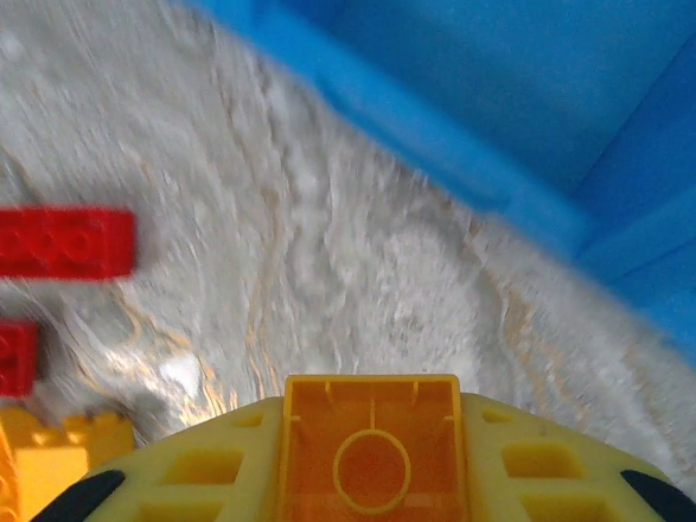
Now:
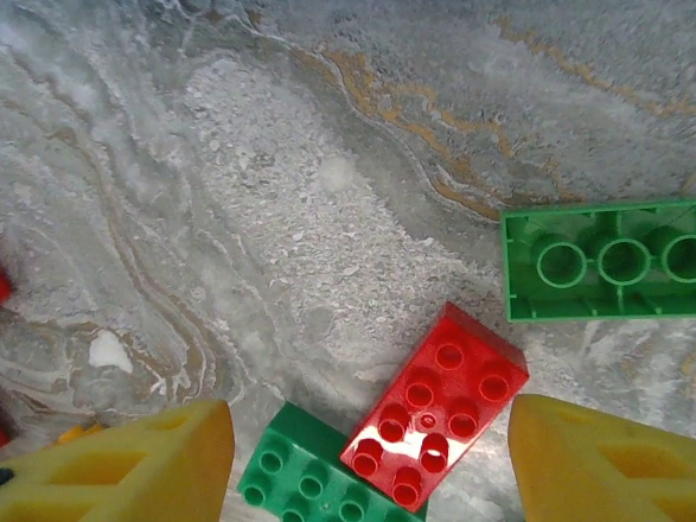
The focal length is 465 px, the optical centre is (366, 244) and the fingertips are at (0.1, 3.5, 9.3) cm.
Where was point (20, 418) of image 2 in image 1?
[58, 372]
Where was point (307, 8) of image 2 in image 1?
[513, 251]
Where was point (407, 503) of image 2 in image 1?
out of view
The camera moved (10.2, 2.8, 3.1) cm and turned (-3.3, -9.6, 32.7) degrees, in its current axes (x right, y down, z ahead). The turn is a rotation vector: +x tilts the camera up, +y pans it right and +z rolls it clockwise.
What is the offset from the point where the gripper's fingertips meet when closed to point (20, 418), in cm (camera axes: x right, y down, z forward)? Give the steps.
Same point in image 1: (58, 372)
Lens distortion: small
With the camera's turn undone = (58, 372) rotated by (3.3, 9.6, -32.7) degrees = (257, 448)
Disparity in x = 257 - 20 = 237 px
Pixels from centre = 257 - 366 = -109 px
Depth = (focal length * move right - pixels from centre * move ahead) / disparity = (465 * 10.2 - (-109) * 3.1) / 237 = (4743 - (-337.9)) / 237 = 5080.9 / 237 = 21.4 cm
Right of the camera: about -16.2 cm
Down from the camera: about 8.1 cm
From the fingertips = (right, down, depth) - fingertips = (-16.2, 8.1, 21.4) - (0.1, 3.5, 9.3) = (-16.3, 4.6, 12.1) cm
Between the fingers? no
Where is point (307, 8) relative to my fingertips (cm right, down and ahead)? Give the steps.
Same point in image 1: (513, 251)
Lens distortion: small
With the camera's turn undone = (513, 251) rotated by (3.3, 9.6, -32.7) degrees = (572, 116)
Disparity in x = 572 - 307 = 265 px
Pixels from centre = 572 - 366 = 206 px
Depth = (focal length * move right - pixels from centre * move ahead) / disparity = (465 * 10.2 - 206 * 3.1) / 265 = (4743 - 638.6) / 265 = 4104.4 / 265 = 15.5 cm
Right of the camera = (x - centre x) * depth / focal length = (307 - 366) * 15.5 / 465 = -2.0 cm
Down from the camera = (y - centre y) * depth / focal length = (8 - 244) * 15.5 / 465 = -7.9 cm
From the fingertips = (right, down, depth) - fingertips = (-2.0, -7.9, 15.5) - (0.1, 3.5, 9.3) = (-2.1, -11.4, 6.2) cm
Between the fingers? no
